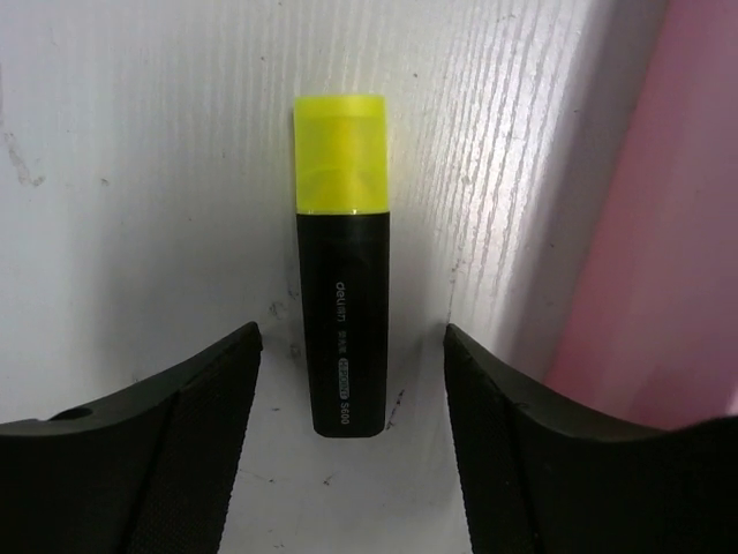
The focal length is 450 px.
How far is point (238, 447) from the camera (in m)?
0.13
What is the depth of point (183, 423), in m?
0.09
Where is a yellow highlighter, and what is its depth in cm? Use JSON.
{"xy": [339, 129], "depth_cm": 12.0}
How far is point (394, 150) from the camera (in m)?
0.14
